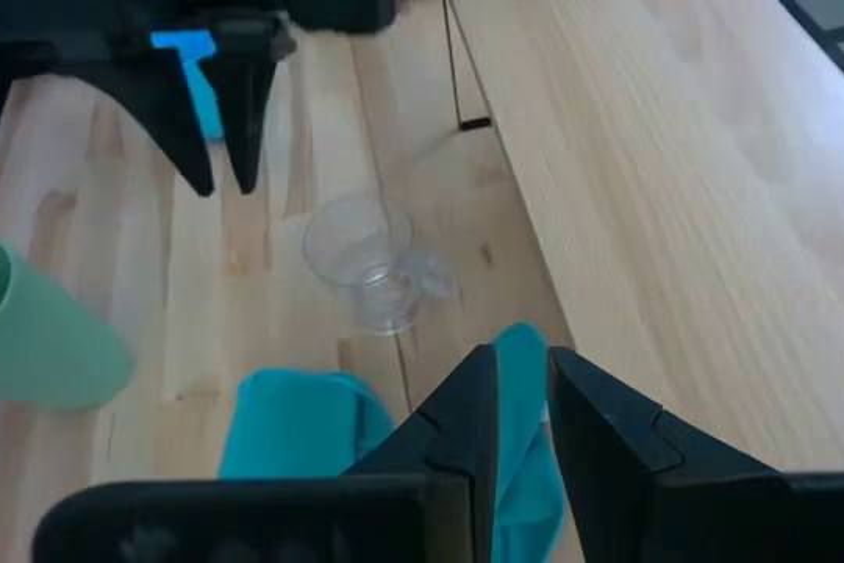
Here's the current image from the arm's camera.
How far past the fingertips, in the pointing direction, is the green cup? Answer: 186mm
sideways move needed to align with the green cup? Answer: 280mm to the left
